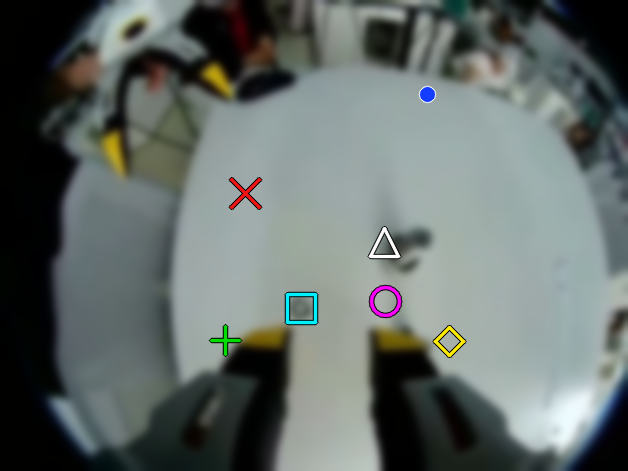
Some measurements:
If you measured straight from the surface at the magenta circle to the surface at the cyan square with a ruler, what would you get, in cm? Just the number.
7.8
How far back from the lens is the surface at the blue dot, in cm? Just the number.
27.6
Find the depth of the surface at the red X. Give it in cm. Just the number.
22.5
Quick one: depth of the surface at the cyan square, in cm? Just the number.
18.4
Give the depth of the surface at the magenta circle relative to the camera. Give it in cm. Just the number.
18.2
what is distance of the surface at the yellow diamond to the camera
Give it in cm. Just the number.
16.3
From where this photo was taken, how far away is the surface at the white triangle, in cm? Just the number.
19.9
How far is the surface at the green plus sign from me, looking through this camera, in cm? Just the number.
17.7
